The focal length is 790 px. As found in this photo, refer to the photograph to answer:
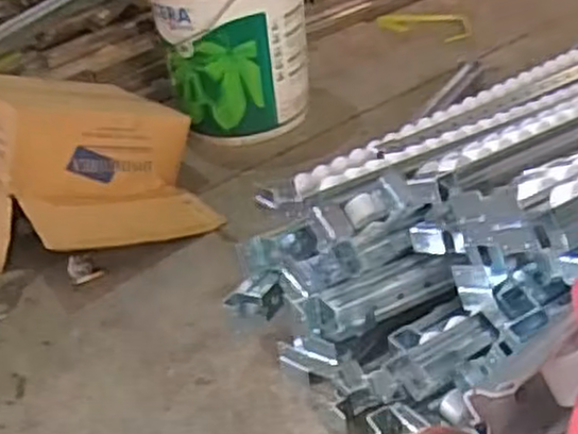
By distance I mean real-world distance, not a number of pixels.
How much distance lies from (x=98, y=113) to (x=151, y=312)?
13.59 inches

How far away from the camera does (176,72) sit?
1.486 metres

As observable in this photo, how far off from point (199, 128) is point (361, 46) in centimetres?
50.2

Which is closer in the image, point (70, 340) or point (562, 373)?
point (562, 373)

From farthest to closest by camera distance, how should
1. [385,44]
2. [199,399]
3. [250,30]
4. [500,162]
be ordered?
[385,44]
[250,30]
[199,399]
[500,162]

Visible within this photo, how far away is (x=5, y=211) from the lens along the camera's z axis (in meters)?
1.226

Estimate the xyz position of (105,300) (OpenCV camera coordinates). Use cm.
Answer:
(-27.2, 12.4, 117.1)

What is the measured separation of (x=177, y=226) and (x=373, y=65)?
65.3cm

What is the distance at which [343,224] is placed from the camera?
36.49 inches

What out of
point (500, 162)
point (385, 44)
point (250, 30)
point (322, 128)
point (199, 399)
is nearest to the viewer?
point (500, 162)

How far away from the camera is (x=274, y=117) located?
152.2cm

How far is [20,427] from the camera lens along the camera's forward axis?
0.975 metres

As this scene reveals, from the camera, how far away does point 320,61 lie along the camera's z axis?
1836 mm

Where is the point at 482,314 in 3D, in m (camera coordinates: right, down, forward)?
(0.205, 0.103, 0.841)

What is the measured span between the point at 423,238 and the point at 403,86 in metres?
0.830

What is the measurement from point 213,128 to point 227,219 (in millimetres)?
245

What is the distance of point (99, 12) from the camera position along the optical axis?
183.5 cm

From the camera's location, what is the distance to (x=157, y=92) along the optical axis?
1775 mm

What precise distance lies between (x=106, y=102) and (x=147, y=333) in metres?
0.411

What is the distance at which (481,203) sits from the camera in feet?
2.350

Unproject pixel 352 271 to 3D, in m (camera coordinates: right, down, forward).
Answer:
(0.073, 0.063, 0.913)

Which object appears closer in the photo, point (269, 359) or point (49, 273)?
point (269, 359)

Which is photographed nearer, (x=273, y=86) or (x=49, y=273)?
(x=49, y=273)
